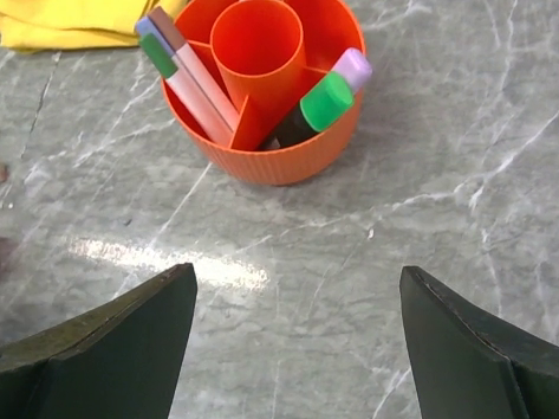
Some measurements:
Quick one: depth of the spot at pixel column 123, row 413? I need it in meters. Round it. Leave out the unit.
0.10
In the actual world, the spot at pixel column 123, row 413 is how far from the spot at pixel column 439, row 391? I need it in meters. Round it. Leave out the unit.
0.07
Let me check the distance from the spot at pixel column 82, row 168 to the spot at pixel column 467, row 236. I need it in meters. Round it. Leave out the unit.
0.35
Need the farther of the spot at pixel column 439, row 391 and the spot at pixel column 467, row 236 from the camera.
spot at pixel column 467, row 236
